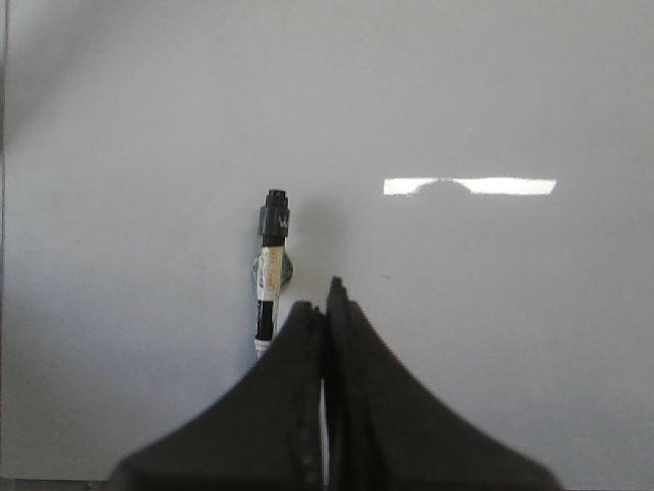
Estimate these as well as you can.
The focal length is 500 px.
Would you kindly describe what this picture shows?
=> A black-and-white pen-like object is held upright against a pale, smooth surface with a bright reflection on it, while a dark, blurry gripper shape rises from the bottom edge.
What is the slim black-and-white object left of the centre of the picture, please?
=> It appears to be a marker pen.
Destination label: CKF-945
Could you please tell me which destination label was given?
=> The label is CKF-945.
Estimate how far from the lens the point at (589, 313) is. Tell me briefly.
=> The depth of the point at (589, 313) is 0.368 m.
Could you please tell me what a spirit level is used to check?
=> It is used to check whether a surface is perfectly horizontal or vertical.
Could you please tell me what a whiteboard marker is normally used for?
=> It is normally used for writing or drawing on a whiteboard.
